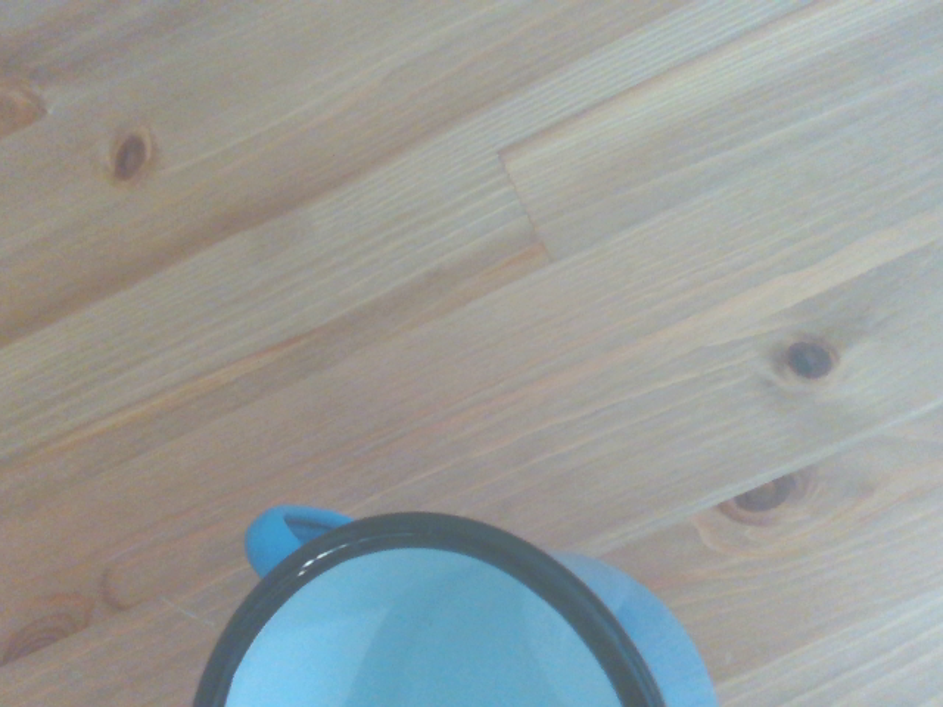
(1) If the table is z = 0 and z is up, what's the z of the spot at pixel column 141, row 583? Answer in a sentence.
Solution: Its height is 0.0 centimeters.
